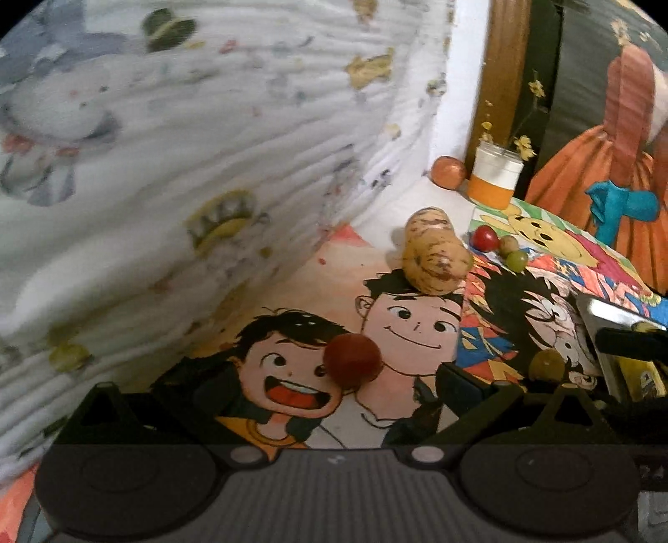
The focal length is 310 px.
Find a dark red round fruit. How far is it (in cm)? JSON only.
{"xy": [353, 362], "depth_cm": 15.9}
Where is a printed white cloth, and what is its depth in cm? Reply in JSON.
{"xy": [209, 146], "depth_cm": 9.5}
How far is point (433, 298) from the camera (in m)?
0.249
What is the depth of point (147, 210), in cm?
8.3
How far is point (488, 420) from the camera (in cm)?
7.0
